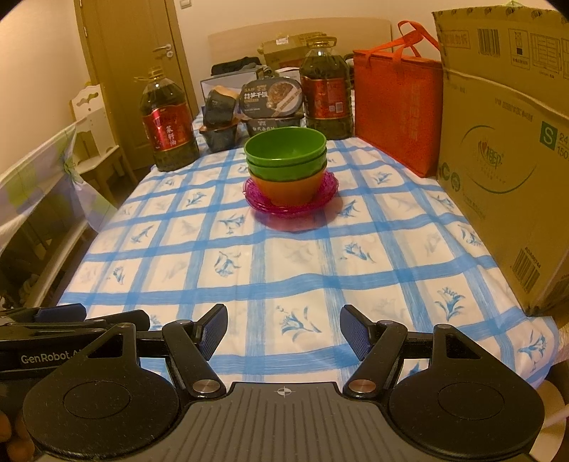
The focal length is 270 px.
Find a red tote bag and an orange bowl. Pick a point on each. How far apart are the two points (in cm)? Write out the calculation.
Red tote bag: pixel (398, 89), depth ≈ 50.8 cm
Orange bowl: pixel (297, 193), depth ≈ 45.8 cm
Gap across the image ≈ 37.3 cm
Depth gap = 50.8 - 45.8 = 5.0 cm
Straight-line distance = sqrt(gap across the image^2 + depth gap^2) = sqrt(37.3^2 + 5.0^2) = 37.6 cm
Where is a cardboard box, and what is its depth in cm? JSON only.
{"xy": [506, 209], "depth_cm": 30.0}
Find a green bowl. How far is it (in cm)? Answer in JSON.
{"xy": [281, 146], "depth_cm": 51.7}
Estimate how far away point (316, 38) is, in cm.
59.5
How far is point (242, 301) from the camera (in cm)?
37.5
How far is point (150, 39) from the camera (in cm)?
139.4
